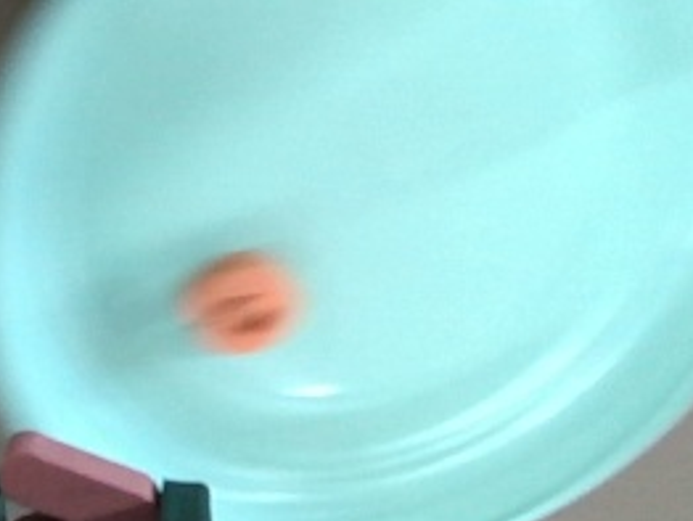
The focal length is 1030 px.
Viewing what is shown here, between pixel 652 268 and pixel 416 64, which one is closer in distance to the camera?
pixel 416 64

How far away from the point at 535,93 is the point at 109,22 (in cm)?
10.6

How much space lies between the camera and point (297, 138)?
9.37 inches

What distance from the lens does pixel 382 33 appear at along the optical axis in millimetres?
232

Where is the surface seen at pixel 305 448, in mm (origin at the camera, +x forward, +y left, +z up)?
(279, 12, -49)

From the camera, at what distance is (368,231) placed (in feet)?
0.843

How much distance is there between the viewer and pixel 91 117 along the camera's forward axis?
0.210 meters

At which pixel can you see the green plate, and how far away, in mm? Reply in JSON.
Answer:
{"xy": [493, 6], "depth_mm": 238}

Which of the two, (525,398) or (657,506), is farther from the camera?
(657,506)

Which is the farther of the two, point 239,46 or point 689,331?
point 689,331

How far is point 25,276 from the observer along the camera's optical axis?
0.699 feet

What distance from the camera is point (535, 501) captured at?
29.5cm

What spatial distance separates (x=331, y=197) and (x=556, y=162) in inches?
2.27

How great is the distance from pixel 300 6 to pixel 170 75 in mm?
32

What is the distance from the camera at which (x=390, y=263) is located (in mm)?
264

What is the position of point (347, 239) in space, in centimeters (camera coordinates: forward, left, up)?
(25.6, 0.0, 0.5)

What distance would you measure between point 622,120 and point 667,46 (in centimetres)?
2.0

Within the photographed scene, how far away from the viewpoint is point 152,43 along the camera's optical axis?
21.1 centimetres
